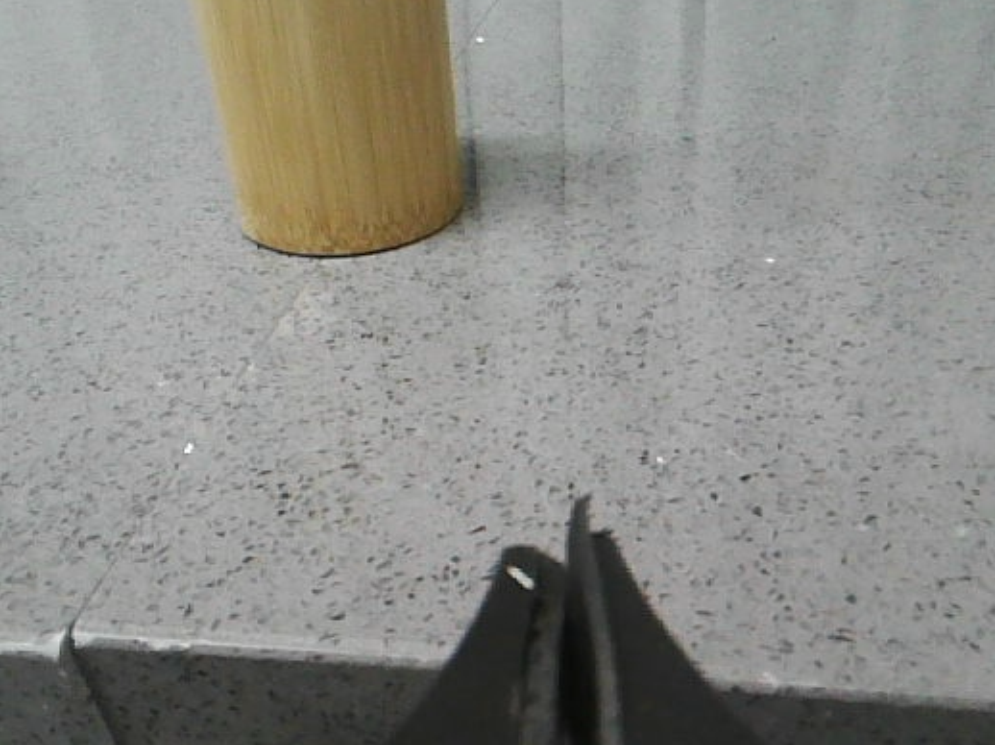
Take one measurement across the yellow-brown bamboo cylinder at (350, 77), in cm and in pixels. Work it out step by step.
Real size ≈ 7.5 cm
Endpoints: (215, 90), (450, 69)
Size in pixels = √((450 − 215)² + (90 − 69)²) = 236 px
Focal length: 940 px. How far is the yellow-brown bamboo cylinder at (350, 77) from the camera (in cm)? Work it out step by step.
Depth = focal length × real size / size in pixels = 940 × 7.5 / 236 = 29.9 cm
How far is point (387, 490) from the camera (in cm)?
21.7
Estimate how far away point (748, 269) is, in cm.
30.0
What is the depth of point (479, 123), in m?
0.427
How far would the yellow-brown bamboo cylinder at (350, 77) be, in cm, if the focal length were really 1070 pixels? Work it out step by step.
Depth = focal length × real size / size in pixels = 1070 × 7.5 / 236 = 34.0 cm
